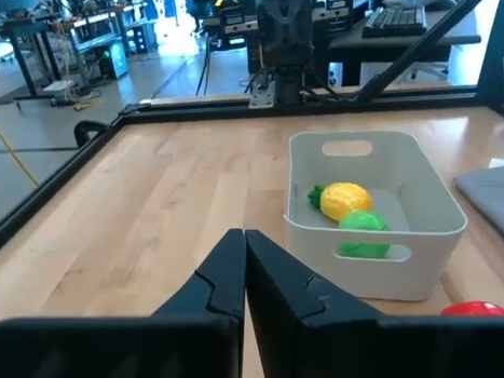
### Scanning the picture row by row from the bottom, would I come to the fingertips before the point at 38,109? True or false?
true

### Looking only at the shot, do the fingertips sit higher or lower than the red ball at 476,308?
higher

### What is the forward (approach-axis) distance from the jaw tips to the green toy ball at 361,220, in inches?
approximately 7.8 inches

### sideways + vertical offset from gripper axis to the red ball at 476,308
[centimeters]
right by 17.3 centimeters / down by 10.7 centimeters

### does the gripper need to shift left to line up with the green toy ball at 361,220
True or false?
false

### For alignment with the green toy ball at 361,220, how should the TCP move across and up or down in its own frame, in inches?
right by 5.0 inches / down by 3.4 inches

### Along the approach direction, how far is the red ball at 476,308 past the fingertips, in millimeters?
approximately 102 millimeters

